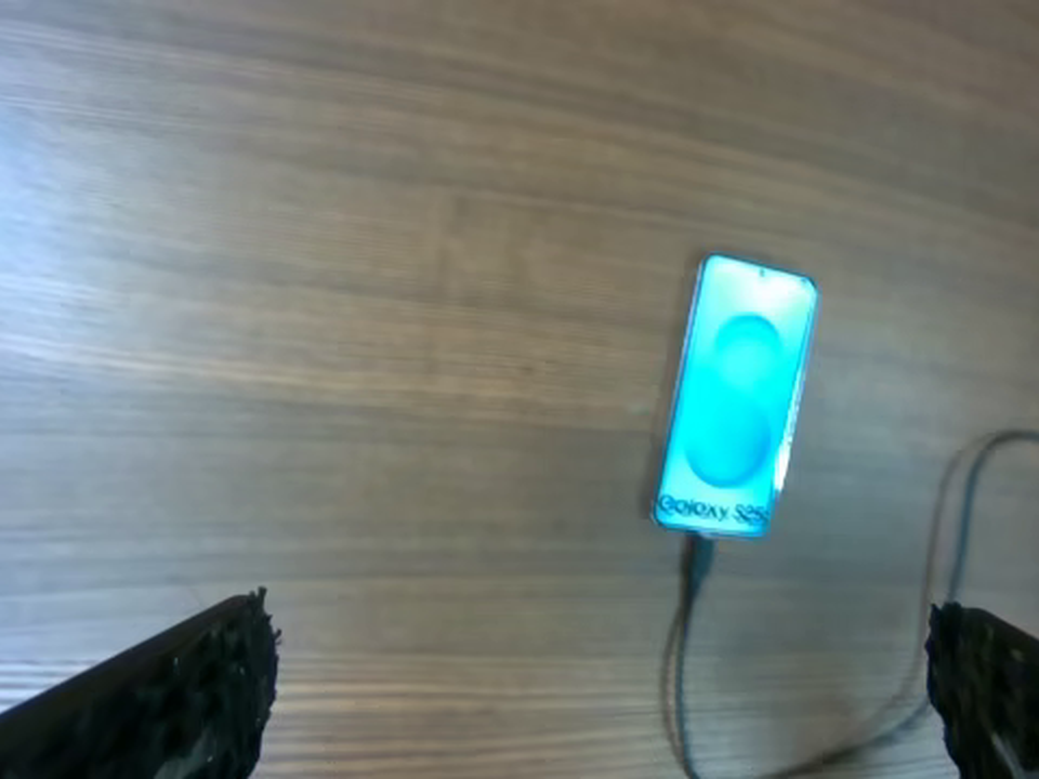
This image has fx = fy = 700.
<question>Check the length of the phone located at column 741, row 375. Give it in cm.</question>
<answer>14.6</answer>
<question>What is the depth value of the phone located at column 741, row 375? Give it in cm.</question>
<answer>37.6</answer>
